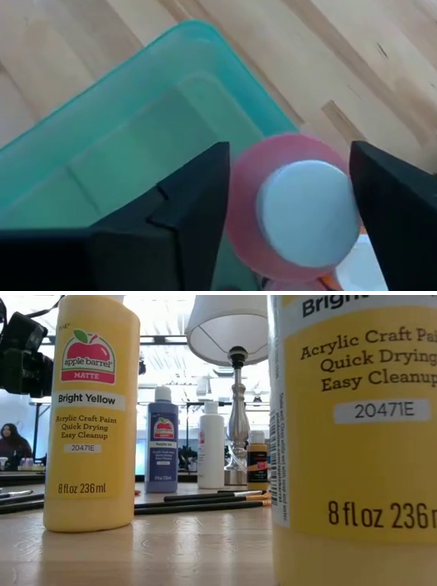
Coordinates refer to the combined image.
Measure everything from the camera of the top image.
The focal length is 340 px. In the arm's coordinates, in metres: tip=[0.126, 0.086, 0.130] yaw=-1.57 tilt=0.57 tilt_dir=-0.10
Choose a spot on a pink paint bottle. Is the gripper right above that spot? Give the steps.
Pink paint bottle: pixel (245, 228)
Going straight down, the gripper lands at: (298, 158)
Offset right in the image ≈ -0.016 m
Offset up in the image ≈ -0.021 m
Image right, in the arm's axes = (cos(yaw), sin(yaw)) = (cos(-1.57), sin(-1.57)) = (0.001, -1.000)
Image up, in the arm's axes = (-sin(yaw), cos(yaw)) = (1.000, 0.001)
Move = offset right × image right + offset up × image up = -0.016 × (0.001, -1.000) + (-0.021) × (1.000, 0.001) = (-0.021, 0.016) m
Goal = tip + move = (0.126, 0.086) + (-0.021, 0.016) = (0.105, 0.102) m
Distance to move = √((-0.021)² + 0.016²) = 0.026 m
Lined up (within 0.02 m)? 0.026 ≥ 0.02, so no
